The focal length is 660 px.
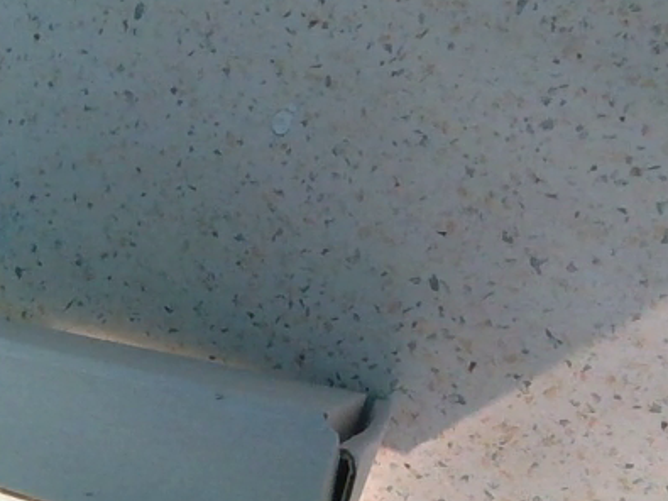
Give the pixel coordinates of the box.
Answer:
(68,434)

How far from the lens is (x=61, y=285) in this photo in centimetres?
24.4

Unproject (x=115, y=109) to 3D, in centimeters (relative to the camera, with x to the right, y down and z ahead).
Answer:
(-7.7, -4.9, 23.6)

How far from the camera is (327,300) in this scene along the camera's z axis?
8.77 inches

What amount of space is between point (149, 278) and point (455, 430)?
119mm

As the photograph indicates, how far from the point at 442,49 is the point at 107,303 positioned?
145 mm

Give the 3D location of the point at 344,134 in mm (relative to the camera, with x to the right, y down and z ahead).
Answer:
(3, -37, 219)

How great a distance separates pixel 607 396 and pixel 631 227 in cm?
5.2

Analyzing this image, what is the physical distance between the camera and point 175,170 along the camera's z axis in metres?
0.232

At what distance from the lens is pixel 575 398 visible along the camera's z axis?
0.207 metres

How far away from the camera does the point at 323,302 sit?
0.223m

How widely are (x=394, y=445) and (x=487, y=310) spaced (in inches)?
2.17

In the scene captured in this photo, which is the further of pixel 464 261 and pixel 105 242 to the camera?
pixel 105 242

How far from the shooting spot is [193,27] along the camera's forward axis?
0.751 feet

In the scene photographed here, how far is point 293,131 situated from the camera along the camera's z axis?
22.3 centimetres

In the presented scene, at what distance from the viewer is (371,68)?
217mm

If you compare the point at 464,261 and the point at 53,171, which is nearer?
the point at 464,261
